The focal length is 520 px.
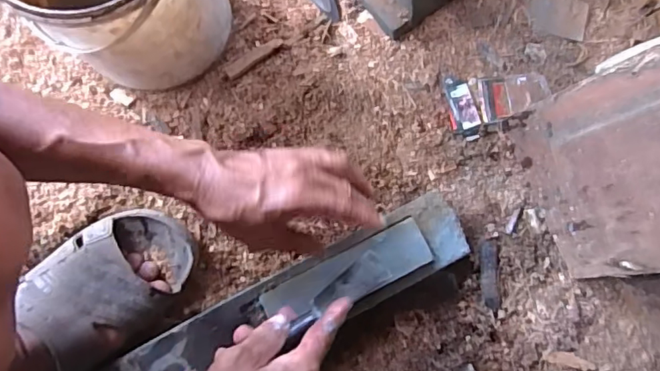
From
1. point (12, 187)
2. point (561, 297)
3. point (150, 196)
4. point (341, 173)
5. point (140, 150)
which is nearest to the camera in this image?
point (12, 187)

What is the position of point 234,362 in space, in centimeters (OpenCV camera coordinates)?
(-6.7, 12.7, 39.7)

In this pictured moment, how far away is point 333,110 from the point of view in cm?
59.7

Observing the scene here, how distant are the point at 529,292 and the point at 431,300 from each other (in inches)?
4.17

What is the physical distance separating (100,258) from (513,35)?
1.678 feet

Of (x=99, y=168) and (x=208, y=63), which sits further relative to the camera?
(x=208, y=63)

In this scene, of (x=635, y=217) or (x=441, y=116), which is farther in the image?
(x=441, y=116)

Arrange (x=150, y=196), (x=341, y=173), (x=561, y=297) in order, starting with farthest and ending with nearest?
(x=150, y=196) > (x=561, y=297) > (x=341, y=173)

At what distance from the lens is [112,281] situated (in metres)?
0.56

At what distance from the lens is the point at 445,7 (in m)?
0.59

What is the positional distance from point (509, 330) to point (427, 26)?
13.79 inches

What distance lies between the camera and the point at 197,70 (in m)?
0.60

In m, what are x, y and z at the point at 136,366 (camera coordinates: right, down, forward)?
(-0.192, 0.180, 0.559)

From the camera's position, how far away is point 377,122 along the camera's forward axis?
0.59 meters

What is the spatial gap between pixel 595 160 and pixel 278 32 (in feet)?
1.23

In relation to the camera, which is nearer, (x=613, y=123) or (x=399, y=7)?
(x=613, y=123)

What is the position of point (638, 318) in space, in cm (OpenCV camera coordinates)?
(33.4, 14.3, 54.5)

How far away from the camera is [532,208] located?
1.843 feet

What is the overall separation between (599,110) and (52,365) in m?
0.57

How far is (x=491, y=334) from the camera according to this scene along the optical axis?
1.810ft

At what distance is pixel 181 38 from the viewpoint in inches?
20.74

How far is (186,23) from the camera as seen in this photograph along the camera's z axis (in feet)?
1.70

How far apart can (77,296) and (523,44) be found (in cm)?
54.6
